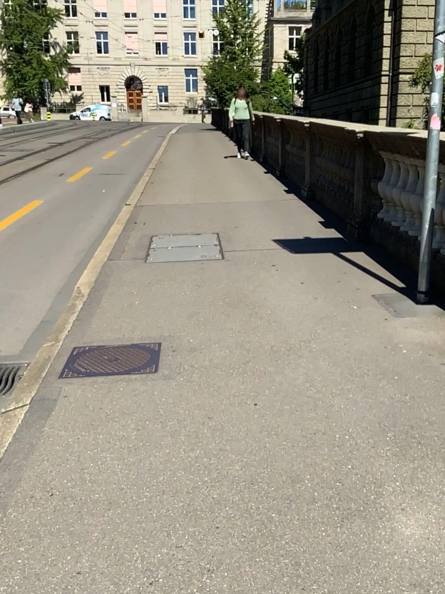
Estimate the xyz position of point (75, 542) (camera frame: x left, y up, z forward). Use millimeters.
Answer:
(478, -796, 2271)

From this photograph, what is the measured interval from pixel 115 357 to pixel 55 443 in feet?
3.15

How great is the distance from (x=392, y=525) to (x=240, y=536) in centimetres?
50

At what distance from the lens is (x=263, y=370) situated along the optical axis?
3.67 m

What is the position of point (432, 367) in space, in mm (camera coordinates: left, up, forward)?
(-1099, -370, 3634)

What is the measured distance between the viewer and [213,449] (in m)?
2.83

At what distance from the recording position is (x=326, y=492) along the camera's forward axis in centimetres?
247

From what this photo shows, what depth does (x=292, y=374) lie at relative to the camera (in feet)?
11.8

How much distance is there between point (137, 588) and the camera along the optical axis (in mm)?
2030

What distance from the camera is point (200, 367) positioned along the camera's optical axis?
374cm

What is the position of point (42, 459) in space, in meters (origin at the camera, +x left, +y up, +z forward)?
(0.72, -0.65, 2.83)

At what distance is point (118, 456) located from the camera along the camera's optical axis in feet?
9.23

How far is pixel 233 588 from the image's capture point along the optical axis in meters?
2.00

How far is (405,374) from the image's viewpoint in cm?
356
